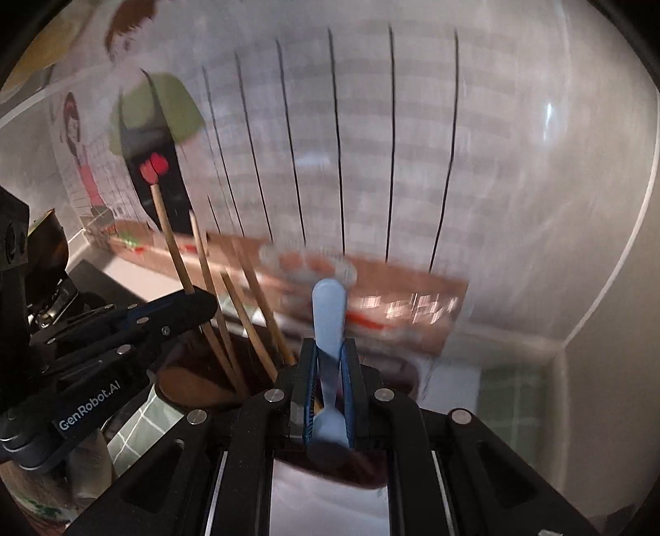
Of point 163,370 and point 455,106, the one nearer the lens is point 455,106.
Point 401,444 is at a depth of 5.5 cm.
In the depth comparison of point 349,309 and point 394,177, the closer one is point 394,177.
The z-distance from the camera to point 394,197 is 17.8 cm.
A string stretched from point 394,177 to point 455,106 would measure 6.9 cm.
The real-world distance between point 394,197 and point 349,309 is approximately 13.6 cm.
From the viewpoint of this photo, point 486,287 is 19.3 cm away.
